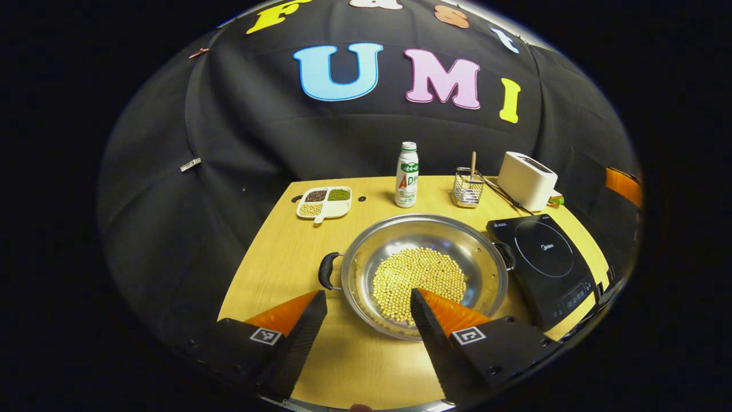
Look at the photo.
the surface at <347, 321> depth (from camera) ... 0.248 m.
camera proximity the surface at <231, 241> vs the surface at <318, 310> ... The surface at <318, 310>.
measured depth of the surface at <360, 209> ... 0.531 m.
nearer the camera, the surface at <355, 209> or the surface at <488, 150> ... The surface at <355, 209>.
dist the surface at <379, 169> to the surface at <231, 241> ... 0.760 m.
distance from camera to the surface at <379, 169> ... 0.773 m.
